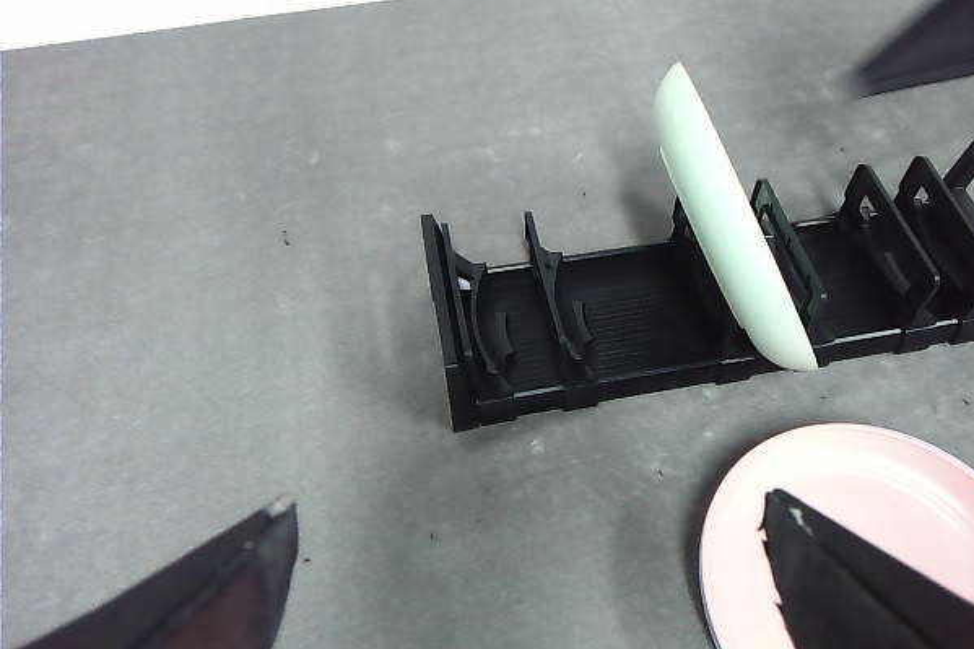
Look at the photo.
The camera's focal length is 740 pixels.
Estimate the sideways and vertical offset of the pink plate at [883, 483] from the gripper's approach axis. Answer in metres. right by 0.215 / down by 0.173
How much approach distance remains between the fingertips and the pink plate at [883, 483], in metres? 0.293
